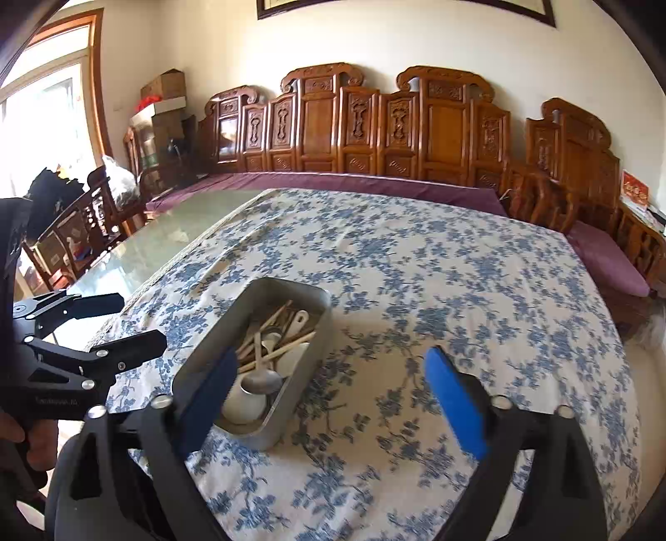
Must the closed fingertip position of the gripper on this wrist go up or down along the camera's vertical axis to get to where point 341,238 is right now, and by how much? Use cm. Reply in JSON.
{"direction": "up", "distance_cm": 12.6}

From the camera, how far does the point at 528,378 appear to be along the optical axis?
0.805ft

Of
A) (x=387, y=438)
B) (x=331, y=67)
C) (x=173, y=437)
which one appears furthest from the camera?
(x=331, y=67)

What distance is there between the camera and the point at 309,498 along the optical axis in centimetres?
17.6

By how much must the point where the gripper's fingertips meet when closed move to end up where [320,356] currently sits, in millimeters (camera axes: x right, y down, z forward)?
(-15, 57, 178)

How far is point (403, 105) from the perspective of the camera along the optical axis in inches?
42.35

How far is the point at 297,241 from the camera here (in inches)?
21.14

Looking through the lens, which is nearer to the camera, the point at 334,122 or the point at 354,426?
the point at 354,426

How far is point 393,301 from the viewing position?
0.382m

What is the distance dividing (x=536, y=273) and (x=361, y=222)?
0.419 meters

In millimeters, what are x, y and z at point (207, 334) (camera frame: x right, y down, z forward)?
(-148, 64, 276)

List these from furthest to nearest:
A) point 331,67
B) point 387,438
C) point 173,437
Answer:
point 331,67, point 387,438, point 173,437

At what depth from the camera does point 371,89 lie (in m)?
1.087

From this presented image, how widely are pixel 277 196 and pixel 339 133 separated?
2.534 ft

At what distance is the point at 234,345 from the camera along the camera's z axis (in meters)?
0.326

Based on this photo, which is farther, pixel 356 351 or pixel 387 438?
pixel 356 351

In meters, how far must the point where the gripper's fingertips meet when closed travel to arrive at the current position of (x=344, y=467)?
0.163

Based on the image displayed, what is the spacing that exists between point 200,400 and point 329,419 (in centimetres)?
20.4

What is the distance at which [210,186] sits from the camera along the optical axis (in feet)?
4.589

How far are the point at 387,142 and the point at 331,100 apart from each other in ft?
1.338

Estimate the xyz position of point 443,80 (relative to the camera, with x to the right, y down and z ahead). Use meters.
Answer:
(0.570, -1.020, 0.915)

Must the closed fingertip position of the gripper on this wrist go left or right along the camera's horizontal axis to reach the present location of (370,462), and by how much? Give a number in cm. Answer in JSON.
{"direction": "right", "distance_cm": 3.7}

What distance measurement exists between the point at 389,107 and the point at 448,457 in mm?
1437

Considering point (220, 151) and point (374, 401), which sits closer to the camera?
point (374, 401)

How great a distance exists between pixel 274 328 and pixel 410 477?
0.812 feet

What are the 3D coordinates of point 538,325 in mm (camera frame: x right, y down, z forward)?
(331, 72, 308)

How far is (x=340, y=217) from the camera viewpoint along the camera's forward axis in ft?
2.027
